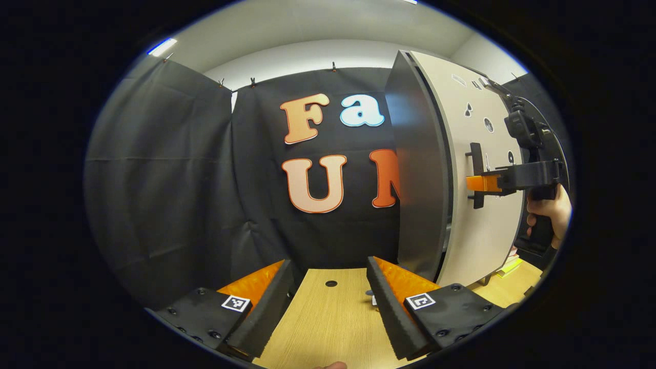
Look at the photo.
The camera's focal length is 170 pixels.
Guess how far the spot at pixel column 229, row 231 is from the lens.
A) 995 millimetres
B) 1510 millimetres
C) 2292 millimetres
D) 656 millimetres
D) 656 millimetres
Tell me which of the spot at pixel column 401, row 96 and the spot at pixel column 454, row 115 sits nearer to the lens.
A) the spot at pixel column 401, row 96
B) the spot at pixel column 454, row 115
B) the spot at pixel column 454, row 115
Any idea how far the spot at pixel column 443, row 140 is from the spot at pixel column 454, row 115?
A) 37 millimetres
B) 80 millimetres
B) 80 millimetres
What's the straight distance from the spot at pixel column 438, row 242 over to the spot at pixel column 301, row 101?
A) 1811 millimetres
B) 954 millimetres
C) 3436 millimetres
B) 954 millimetres
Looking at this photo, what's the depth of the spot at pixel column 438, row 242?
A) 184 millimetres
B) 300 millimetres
B) 300 millimetres
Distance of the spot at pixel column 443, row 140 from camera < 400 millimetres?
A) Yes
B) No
A) Yes
